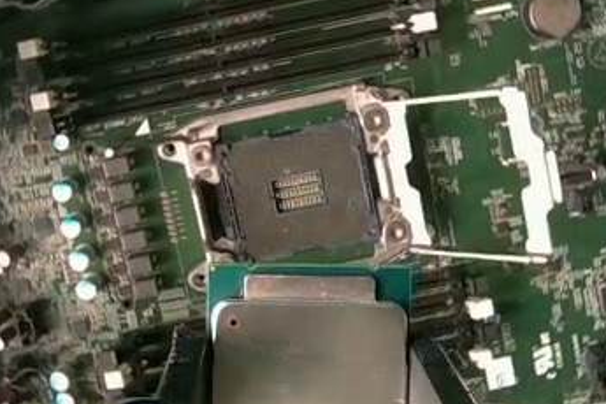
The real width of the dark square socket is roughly sixty-one millimetres.
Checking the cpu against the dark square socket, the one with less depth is the cpu.
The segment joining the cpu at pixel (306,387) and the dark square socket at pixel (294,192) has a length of one hundred thirty-seven millimetres.
